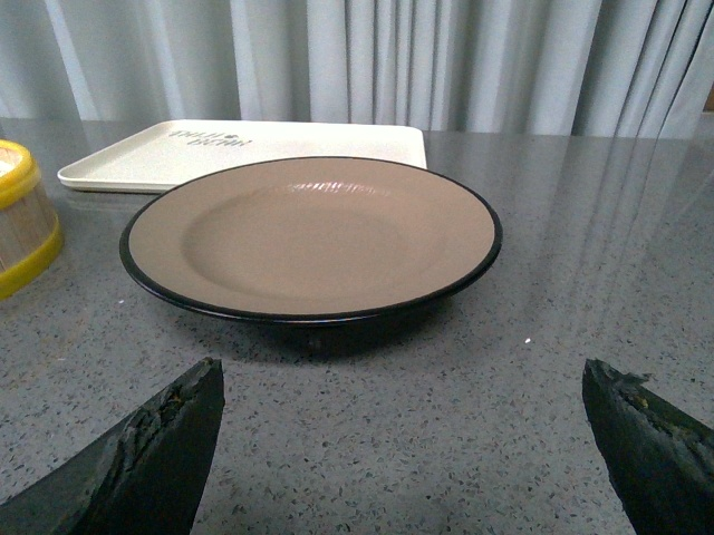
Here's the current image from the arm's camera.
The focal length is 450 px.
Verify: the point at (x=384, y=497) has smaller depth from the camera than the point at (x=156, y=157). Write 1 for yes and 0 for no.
1
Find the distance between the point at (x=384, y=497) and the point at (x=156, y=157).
The straight-line distance between the point at (x=384, y=497) and the point at (x=156, y=157) is 51.1 centimetres.
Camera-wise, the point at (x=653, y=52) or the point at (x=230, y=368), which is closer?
Of the point at (x=653, y=52) and the point at (x=230, y=368), the lower depth value goes to the point at (x=230, y=368).
